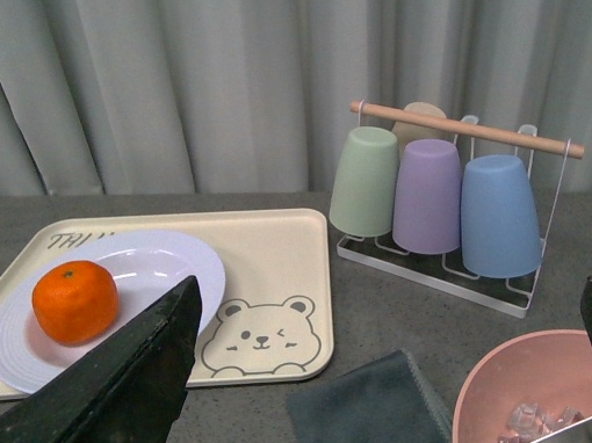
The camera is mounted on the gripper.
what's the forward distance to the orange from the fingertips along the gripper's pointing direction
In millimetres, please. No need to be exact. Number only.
241
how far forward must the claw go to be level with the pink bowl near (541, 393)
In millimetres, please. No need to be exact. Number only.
153
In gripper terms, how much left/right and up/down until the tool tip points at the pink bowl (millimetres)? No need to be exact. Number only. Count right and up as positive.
(145, -251)
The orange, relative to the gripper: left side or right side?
left
